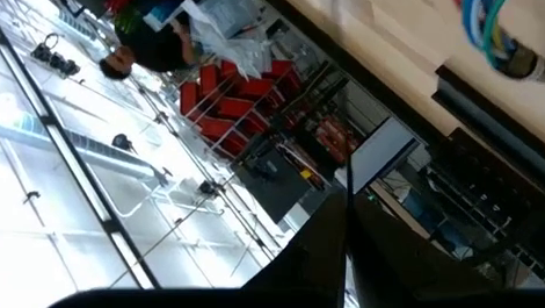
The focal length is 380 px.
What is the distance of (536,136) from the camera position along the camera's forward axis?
246 millimetres

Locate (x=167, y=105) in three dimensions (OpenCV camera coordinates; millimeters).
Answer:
(-1398, -660, 5221)

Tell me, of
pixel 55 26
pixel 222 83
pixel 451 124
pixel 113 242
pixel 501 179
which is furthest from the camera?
pixel 55 26

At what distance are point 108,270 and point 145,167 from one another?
4.304 feet

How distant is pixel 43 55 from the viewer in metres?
4.528

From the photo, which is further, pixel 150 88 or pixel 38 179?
pixel 150 88

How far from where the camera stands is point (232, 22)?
6.309ft

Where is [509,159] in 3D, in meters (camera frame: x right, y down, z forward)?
(0.196, 0.005, 0.290)

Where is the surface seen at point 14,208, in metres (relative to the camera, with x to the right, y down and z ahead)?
(-2.149, 0.454, 3.383)

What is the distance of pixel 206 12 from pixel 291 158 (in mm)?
1494

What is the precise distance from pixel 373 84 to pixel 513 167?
0.184 m

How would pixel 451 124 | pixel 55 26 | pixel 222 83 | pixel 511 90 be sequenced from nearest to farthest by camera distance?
pixel 511 90 < pixel 451 124 < pixel 222 83 < pixel 55 26

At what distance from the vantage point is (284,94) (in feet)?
11.973

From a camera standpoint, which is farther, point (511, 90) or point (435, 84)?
point (435, 84)

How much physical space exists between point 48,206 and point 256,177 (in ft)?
6.435

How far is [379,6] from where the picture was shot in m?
0.297

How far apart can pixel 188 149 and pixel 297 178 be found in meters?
2.385

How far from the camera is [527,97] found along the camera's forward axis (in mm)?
222

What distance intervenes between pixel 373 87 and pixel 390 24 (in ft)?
0.442

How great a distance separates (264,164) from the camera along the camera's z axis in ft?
10.074

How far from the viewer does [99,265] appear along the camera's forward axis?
11.387 ft

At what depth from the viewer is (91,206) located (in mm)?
3048

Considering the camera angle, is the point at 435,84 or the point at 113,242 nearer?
the point at 435,84
